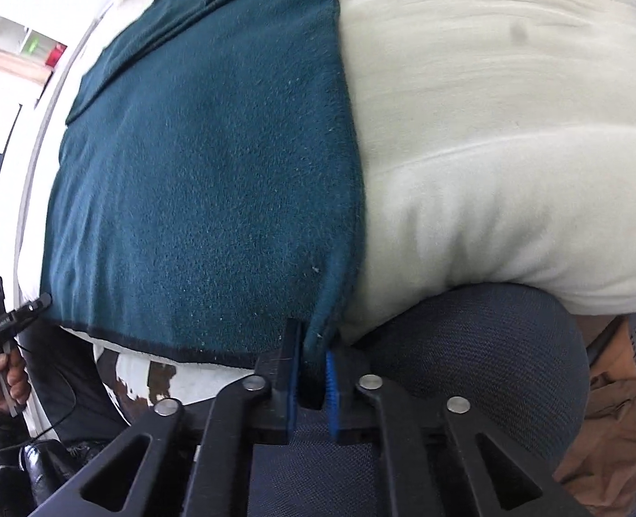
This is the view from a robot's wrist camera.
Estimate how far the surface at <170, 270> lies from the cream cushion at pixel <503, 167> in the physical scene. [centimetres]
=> 18.5 cm
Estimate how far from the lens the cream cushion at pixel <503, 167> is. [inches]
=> 3.9 in
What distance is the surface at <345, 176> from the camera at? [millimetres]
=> 124 mm
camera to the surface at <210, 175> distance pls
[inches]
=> 5.9 in
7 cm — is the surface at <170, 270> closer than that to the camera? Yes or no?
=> no
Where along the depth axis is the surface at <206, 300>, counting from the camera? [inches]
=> 5.6 in
